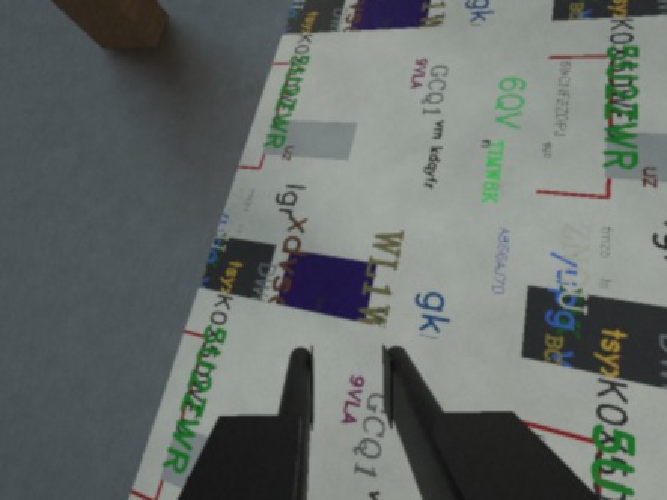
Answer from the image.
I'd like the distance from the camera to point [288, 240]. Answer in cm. ~23.1 cm.
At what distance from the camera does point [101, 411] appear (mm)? ~971 mm.
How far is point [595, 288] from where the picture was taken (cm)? ~18.2 cm.
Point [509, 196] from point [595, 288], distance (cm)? ~5.5 cm.
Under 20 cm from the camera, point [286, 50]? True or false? False.
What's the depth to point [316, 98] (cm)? ~25.6 cm.
